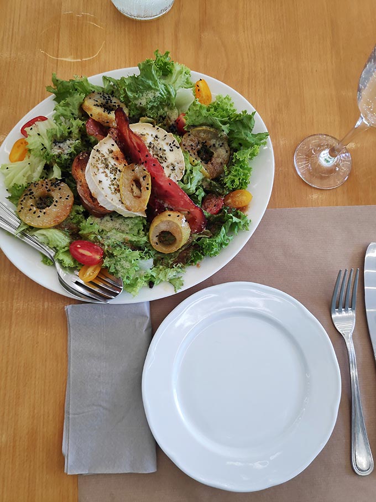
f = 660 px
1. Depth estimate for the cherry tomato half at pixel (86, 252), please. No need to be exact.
627 millimeters.
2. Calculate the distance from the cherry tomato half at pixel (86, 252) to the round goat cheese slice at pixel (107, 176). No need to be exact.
78 millimeters.
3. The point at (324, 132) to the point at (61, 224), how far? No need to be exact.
307 millimeters.
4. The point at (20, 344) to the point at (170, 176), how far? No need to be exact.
224 millimeters.
